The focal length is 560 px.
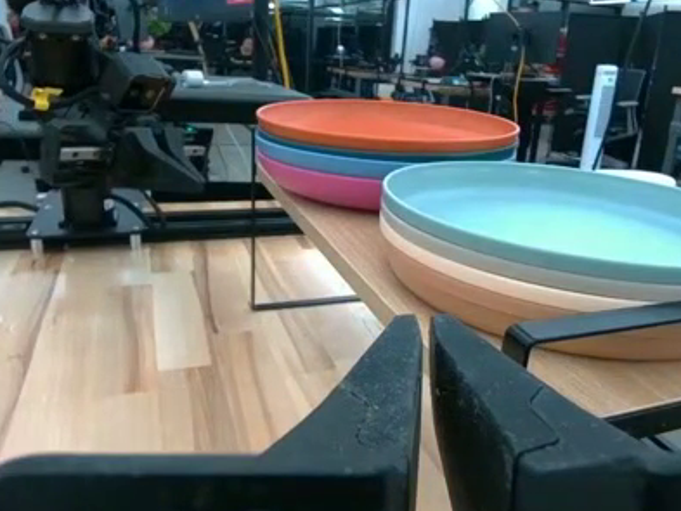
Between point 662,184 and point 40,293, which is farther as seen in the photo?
point 40,293

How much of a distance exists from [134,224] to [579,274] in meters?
0.651

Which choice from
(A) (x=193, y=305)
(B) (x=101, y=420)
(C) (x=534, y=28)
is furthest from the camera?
(C) (x=534, y=28)

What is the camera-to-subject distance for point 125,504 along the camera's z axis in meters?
0.036

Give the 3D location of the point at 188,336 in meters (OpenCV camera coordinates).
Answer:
(-0.137, 0.073, 0.519)

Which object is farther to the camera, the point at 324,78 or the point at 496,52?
the point at 324,78

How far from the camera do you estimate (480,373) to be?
0.079 meters

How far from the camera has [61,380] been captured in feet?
1.465

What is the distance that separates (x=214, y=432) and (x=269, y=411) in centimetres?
4.4

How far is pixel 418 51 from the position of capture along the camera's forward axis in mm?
5109

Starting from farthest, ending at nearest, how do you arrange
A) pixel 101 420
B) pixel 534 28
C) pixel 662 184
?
pixel 534 28 → pixel 101 420 → pixel 662 184

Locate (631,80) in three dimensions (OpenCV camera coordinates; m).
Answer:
(2.532, -1.519, 4.638)

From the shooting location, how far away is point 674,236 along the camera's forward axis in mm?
287

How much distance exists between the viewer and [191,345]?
506 mm

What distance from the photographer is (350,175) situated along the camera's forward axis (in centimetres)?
36.5

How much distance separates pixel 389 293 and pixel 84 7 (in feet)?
1.528

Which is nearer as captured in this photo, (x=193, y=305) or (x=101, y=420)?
(x=101, y=420)

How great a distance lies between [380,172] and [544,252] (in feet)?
0.578

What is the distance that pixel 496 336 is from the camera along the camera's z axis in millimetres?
219

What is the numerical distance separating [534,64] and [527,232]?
14.936 ft

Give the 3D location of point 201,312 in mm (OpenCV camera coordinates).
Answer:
(-135, 56, 564)

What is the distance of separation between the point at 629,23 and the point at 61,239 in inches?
195.43

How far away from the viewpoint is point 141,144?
0.528 m
